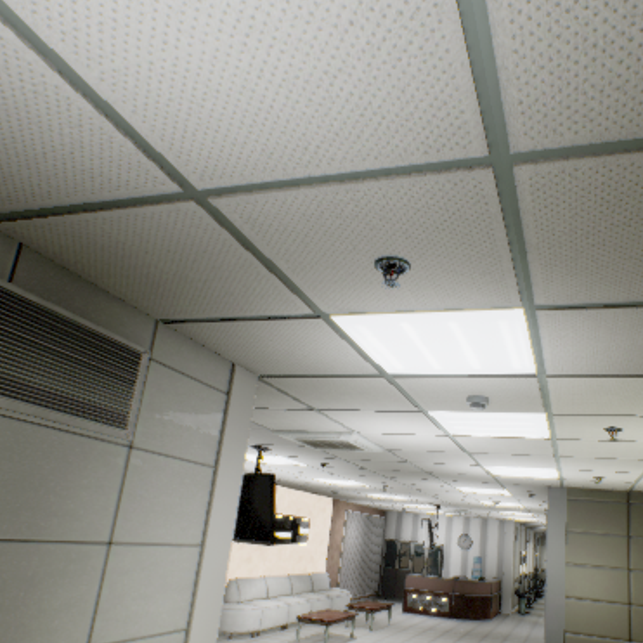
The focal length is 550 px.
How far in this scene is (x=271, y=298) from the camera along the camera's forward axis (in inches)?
107

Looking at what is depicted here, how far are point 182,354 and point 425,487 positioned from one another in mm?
8314

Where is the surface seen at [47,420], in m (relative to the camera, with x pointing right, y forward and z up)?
(-1.17, 2.59, -0.45)

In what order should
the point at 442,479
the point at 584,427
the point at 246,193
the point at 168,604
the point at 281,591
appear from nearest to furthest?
the point at 246,193 < the point at 168,604 < the point at 584,427 < the point at 442,479 < the point at 281,591

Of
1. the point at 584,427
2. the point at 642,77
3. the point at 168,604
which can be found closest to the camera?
the point at 642,77

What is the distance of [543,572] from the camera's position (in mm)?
32729

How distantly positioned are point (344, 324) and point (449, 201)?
1220 mm

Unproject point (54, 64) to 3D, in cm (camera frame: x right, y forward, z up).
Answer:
(-63, 158, 61)

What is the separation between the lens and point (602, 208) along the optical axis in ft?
5.45

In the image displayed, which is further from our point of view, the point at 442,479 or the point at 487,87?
the point at 442,479

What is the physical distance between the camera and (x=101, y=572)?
9.07 ft

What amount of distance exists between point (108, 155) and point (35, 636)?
2026mm

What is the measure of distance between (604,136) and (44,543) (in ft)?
8.71

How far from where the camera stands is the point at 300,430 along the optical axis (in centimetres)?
601

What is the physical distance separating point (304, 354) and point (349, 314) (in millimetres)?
742

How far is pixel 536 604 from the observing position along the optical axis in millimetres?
21894

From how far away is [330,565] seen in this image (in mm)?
16314

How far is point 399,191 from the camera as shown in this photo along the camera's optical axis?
1.77m

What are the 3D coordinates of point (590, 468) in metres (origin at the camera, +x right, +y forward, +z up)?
(3.28, 6.19, -1.79)

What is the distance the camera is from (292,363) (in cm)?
365

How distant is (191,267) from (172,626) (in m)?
2.10

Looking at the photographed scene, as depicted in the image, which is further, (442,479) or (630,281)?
(442,479)

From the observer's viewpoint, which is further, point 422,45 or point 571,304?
point 571,304
